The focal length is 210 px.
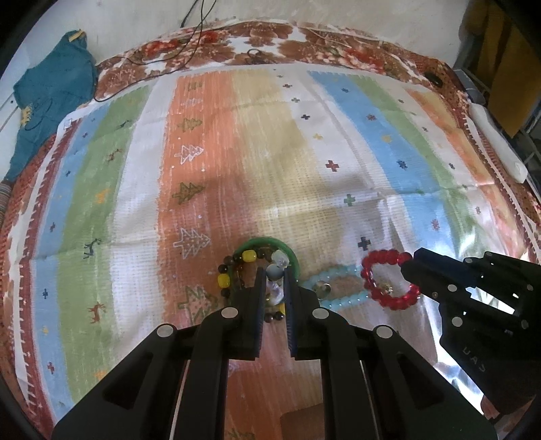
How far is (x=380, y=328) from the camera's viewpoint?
6.2 cm

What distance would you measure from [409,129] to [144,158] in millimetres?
512

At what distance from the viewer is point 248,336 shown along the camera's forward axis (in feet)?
0.218

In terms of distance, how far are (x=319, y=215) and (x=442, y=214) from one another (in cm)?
22.3

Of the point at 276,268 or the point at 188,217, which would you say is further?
the point at 188,217

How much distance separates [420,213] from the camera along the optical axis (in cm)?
24.8

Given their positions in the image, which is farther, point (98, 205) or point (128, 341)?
point (98, 205)

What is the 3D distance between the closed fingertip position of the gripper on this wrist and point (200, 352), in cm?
8.2

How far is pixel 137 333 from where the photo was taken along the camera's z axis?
156 millimetres

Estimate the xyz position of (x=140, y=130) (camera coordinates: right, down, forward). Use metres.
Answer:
(-0.229, -0.159, 0.277)

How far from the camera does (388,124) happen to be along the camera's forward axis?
34.2cm

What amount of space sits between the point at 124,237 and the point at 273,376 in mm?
222

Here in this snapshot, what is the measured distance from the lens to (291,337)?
2.69 inches

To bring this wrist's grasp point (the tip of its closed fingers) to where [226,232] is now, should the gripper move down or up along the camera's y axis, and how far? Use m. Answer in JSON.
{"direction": "up", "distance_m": 0.025}

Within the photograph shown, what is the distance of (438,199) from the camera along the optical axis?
0.878 ft

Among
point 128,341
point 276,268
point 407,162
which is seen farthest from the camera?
point 407,162

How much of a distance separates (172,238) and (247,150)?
15.0 centimetres

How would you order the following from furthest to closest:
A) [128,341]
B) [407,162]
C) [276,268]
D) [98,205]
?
[407,162]
[98,205]
[128,341]
[276,268]

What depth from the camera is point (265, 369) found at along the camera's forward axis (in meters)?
0.162

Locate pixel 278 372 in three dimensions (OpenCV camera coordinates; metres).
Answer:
(0.004, 0.142, 0.161)

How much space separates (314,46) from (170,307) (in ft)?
2.455

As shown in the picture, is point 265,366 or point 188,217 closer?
point 265,366

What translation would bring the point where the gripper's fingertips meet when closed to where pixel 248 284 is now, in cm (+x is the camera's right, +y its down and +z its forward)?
(-2.4, 2.4, 6.3)

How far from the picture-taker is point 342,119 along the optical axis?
0.322 meters

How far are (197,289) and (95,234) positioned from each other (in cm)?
16.4

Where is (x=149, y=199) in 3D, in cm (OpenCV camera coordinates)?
(-15.7, -3.0, 22.7)

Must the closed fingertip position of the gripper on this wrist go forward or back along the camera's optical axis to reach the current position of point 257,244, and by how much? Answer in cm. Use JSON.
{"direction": "forward", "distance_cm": 8.5}
